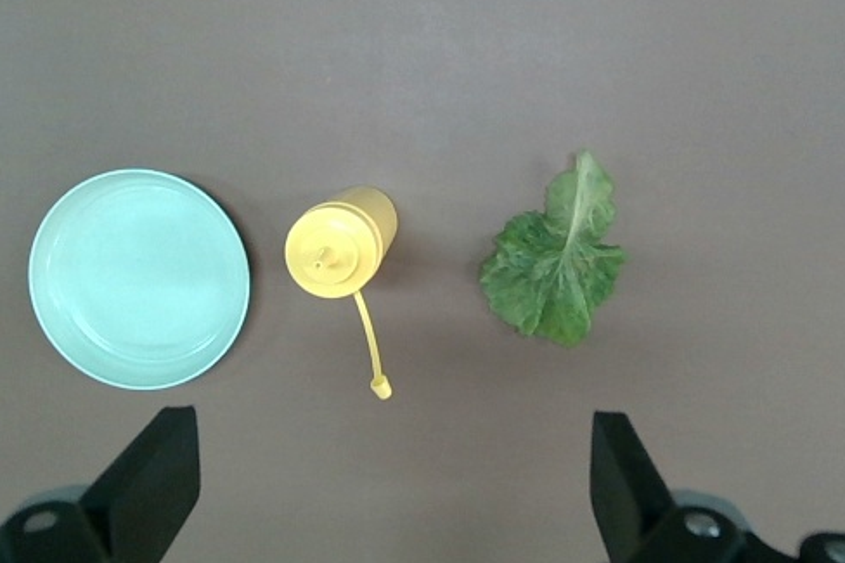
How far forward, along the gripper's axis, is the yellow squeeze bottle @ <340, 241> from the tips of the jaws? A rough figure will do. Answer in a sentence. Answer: Along where the gripper points, the separation between its tips and the yellow squeeze bottle @ <340, 241> is 28cm.
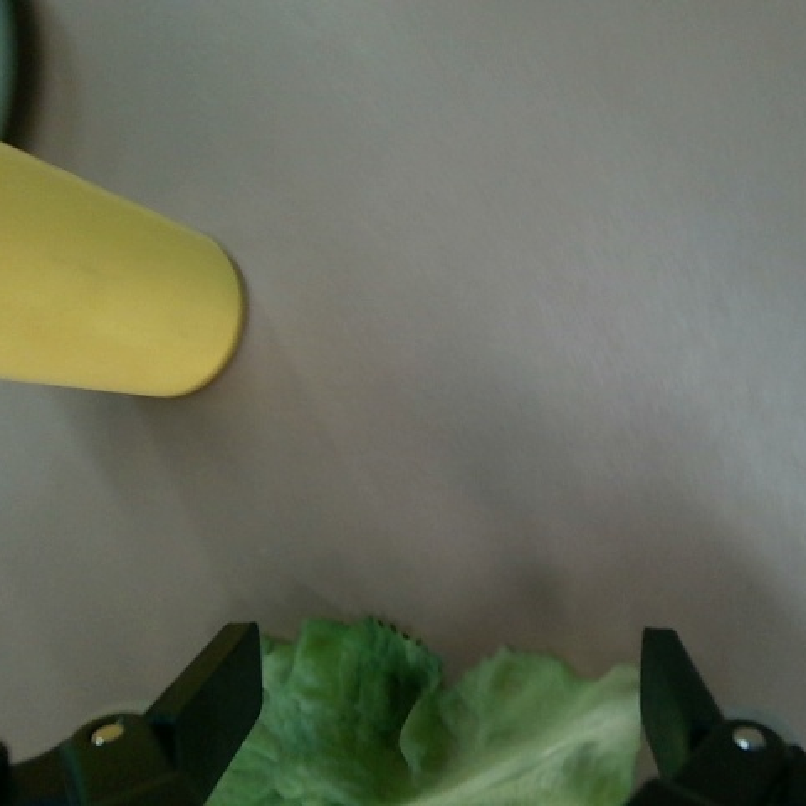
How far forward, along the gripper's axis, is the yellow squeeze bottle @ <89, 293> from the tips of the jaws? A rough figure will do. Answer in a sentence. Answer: Along where the gripper points, the separation between its tips and the yellow squeeze bottle @ <89, 293> is 2cm.
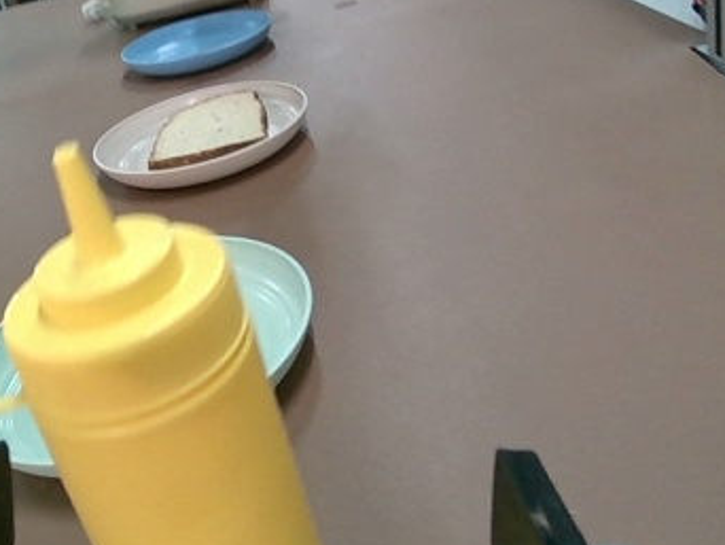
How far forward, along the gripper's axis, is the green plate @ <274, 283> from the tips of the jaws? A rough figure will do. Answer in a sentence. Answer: Along where the gripper points, the separation between its tips and the green plate @ <274, 283> is 32cm.
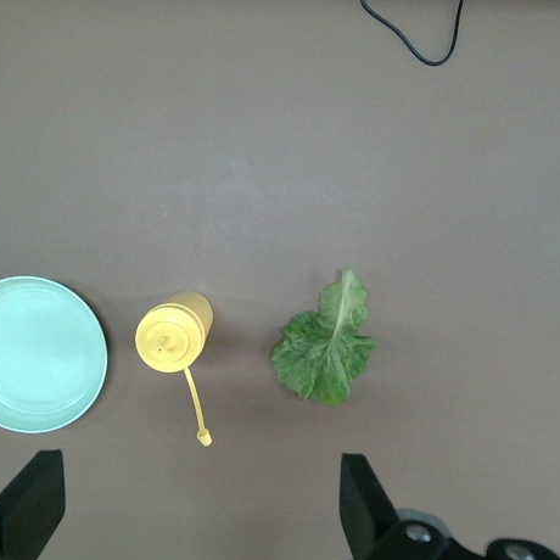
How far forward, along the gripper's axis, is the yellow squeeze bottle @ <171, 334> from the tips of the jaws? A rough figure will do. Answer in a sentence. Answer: Along where the gripper points, the separation between its tips and the yellow squeeze bottle @ <171, 334> is 26cm.
